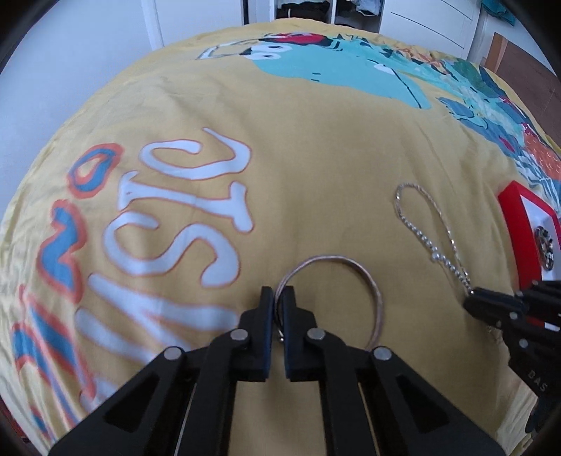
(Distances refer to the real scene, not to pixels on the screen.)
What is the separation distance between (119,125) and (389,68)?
1.699 ft

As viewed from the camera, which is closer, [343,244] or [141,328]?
[141,328]

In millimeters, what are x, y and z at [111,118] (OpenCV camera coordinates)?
(-256, -183, 219)

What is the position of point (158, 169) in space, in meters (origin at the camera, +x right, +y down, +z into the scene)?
(-0.102, -0.057, 0.158)

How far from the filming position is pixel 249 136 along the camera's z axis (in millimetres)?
178

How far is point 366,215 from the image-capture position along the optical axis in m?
0.150

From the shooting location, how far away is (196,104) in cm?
20.6

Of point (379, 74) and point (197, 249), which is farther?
point (379, 74)

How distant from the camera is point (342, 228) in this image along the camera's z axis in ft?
0.475

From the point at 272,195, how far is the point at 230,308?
0.083 m

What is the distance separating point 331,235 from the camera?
0.143 meters

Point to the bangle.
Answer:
[365,277]

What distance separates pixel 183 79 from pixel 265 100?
0.570 ft

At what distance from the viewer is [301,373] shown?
6.6 cm

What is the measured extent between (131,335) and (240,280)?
78 mm

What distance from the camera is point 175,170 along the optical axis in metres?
0.158

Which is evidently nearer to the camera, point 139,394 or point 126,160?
point 139,394

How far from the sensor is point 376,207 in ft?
0.499

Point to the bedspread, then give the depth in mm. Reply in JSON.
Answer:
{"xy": [316, 147], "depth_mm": 178}
